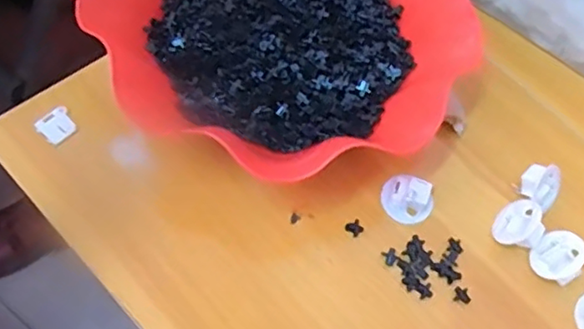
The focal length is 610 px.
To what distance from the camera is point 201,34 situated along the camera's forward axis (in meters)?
0.374

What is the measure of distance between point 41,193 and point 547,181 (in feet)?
1.028

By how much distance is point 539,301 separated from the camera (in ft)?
1.173

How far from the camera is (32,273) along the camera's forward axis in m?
0.796

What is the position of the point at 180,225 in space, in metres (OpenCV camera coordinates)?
(-0.066, 0.037, 0.379)

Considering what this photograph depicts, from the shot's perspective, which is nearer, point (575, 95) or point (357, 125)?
point (357, 125)

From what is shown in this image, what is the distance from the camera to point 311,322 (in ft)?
1.163

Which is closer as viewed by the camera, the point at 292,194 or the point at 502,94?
the point at 292,194

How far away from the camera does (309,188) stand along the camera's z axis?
1.227ft

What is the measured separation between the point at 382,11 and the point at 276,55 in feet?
0.262

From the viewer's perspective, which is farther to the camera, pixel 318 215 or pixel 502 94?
pixel 502 94

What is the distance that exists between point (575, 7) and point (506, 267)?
178 mm

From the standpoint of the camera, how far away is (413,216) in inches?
14.68

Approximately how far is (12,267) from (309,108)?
0.561m

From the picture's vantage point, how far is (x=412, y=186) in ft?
1.203

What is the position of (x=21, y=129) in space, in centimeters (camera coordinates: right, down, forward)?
(-15.7, -2.1, 37.4)

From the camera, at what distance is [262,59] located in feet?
1.244

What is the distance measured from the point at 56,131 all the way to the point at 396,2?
0.231m

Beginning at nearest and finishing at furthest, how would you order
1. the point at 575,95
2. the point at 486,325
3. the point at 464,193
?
1. the point at 486,325
2. the point at 464,193
3. the point at 575,95

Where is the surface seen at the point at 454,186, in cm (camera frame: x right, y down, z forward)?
(10.4, 1.4, 38.5)

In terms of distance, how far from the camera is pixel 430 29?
38.7 centimetres

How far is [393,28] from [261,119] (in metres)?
0.110

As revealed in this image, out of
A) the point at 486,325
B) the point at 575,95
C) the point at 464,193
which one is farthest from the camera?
the point at 575,95
